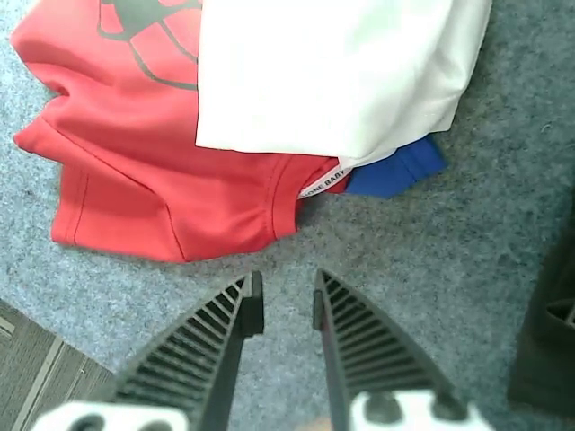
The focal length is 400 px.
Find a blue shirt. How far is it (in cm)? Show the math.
Pixel: (395, 170)
Edges: (350, 193), (440, 152)
Apparent size = sqrt((440 - 350)^2 + (193 - 152)^2) = 99 px
Real size ≈ 5.3 cm
Distance = focal length * real size / apparent size = 400 * 5.3 / 99 = 21.4 cm
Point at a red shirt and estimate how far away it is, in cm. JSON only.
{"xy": [136, 134], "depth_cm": 20.5}
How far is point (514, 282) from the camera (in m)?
0.23
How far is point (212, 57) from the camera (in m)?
0.18
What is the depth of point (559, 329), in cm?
22.0
